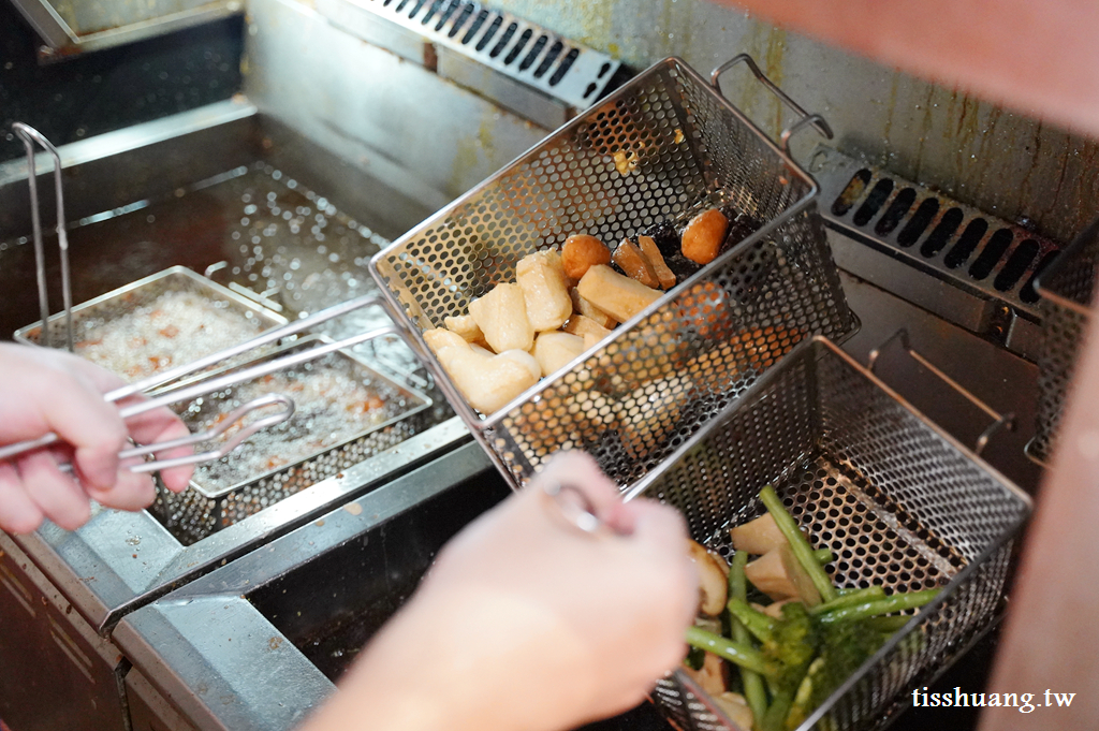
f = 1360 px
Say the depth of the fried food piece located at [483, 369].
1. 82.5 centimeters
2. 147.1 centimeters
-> 1
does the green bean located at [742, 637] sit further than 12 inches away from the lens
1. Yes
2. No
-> 1
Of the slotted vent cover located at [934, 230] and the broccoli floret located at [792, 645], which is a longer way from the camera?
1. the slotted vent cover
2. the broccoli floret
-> 1
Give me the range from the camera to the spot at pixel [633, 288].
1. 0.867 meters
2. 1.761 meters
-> 1
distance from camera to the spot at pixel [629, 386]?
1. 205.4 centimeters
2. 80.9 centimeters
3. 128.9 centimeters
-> 2
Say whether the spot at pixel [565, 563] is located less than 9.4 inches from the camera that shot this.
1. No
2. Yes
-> 1
